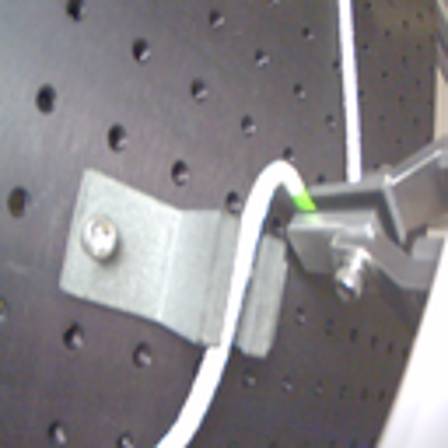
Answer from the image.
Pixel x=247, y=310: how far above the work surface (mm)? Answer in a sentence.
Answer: Relative to the work surface, the height of pixel x=247, y=310 is 24mm.
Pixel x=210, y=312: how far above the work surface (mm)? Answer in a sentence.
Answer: Relative to the work surface, the height of pixel x=210, y=312 is 28mm.
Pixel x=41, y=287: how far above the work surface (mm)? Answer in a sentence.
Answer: Relative to the work surface, the height of pixel x=41, y=287 is 0mm.
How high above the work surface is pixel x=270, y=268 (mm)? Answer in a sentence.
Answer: Measured up from the work surface, pixel x=270, y=268 is at 27mm.
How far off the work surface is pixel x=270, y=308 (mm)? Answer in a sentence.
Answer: Measured up from the work surface, pixel x=270, y=308 is at 28mm.
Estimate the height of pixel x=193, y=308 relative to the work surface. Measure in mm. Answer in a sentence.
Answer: Relative to the work surface, the height of pixel x=193, y=308 is 22mm.
